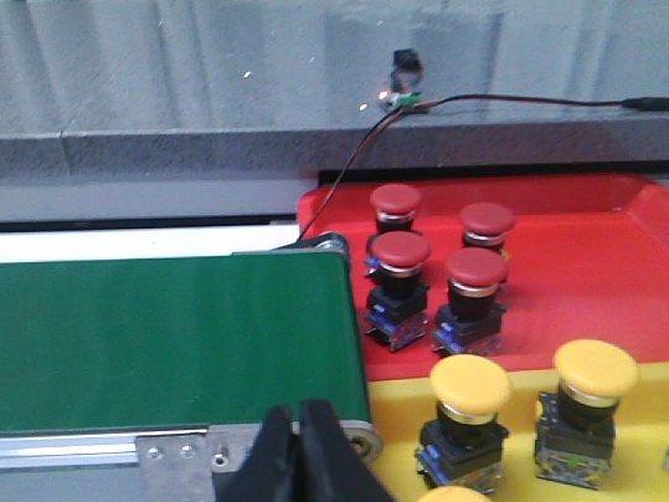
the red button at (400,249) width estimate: 3.7 centimeters
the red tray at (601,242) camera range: 53.1 centimeters
